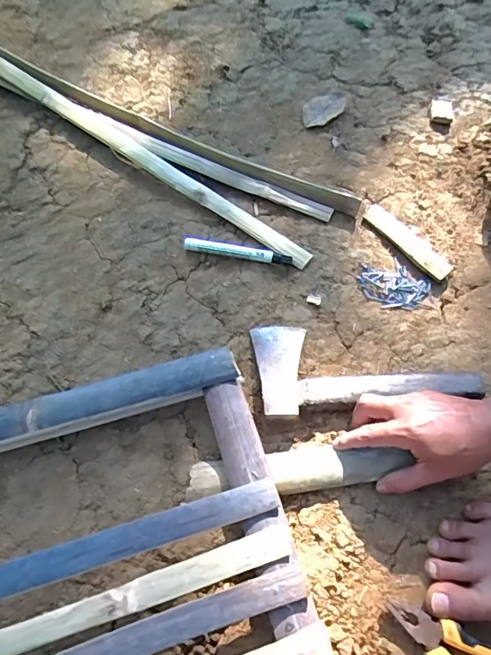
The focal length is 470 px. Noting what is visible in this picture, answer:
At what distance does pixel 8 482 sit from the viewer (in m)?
0.515

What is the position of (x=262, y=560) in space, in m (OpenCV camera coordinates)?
(0.017, 0.222, 0.444)

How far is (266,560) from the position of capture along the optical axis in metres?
0.443

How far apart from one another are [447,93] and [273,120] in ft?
0.974

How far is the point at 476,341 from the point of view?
1.947 ft

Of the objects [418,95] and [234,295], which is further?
[418,95]

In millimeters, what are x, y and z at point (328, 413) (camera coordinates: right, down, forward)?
(94, 98, 531)

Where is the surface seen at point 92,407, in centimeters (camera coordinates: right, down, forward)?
(-16.1, 8.5, 50.3)

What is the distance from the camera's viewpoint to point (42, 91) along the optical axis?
756 millimetres

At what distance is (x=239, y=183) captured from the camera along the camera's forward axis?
2.269 ft

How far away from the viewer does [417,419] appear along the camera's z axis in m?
0.451

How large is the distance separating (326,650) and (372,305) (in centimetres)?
38.6

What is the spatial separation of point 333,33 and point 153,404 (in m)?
0.742

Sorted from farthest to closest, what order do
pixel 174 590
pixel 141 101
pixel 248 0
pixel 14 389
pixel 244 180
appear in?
1. pixel 248 0
2. pixel 141 101
3. pixel 244 180
4. pixel 14 389
5. pixel 174 590

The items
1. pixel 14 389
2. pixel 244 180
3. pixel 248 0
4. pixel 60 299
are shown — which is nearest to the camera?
pixel 14 389

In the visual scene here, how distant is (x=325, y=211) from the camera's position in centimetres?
67.0

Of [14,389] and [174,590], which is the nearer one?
[174,590]

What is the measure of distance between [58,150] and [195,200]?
238 mm

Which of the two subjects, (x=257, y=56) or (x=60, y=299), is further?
(x=257, y=56)

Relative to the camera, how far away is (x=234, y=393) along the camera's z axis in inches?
20.48

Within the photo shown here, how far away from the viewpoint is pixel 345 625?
1.450ft

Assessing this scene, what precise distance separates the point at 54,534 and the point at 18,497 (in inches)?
2.26

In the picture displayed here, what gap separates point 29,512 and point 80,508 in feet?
0.178
